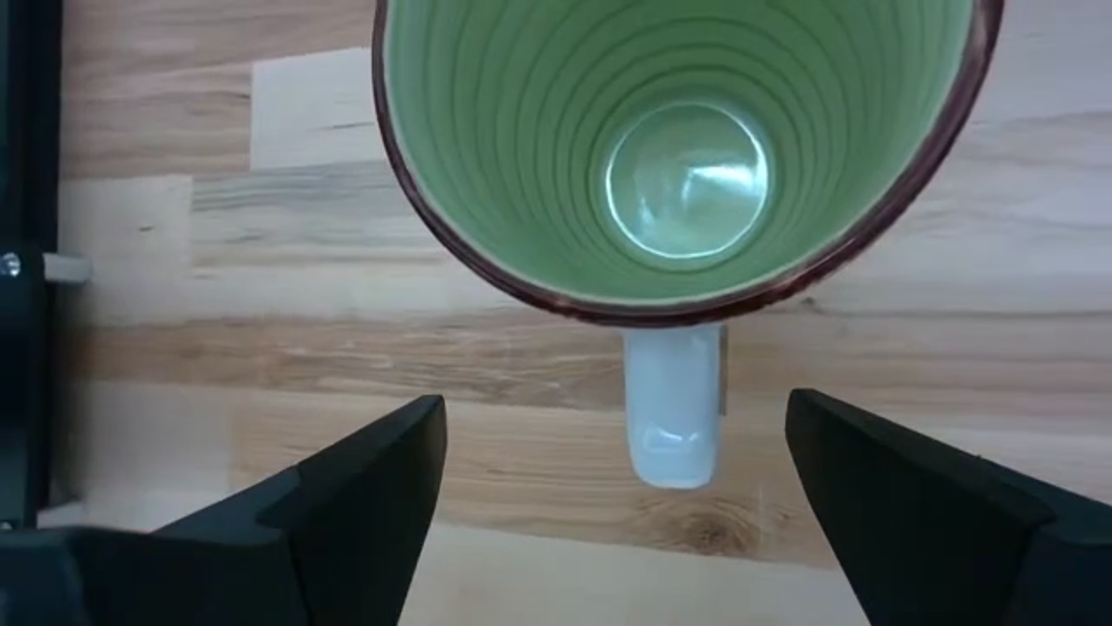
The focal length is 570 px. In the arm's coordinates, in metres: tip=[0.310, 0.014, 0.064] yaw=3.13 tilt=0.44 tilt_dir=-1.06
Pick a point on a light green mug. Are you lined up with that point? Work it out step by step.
Light green mug: at (676, 141)
Going straight down, the gripper lands at: (646, 384)
Error right in the image ≈ 0.011 m
Error up in the image ≈ 0.074 m
Image right, in the arm's axes = (cos(yaw), sin(yaw)) = (cos(3.13), sin(3.13)) = (-1.000, 0.012)
Image up, in the arm's axes = (-sin(yaw), cos(yaw)) = (-0.012, -1.000)
Move = error right × image right + error up × image up = 0.011 × (-1.000, 0.012) + 0.074 × (-0.012, -1.000) = (-0.012, -0.074) m
Target = tip + move = (0.310, 0.014) + (-0.012, -0.074) = (0.298, -0.060) m
Distance to move = √((-0.012)² + (-0.074)²) = 0.075 m
Lined up (within 0.02 m)? 0.075 ≥ 0.02, so no
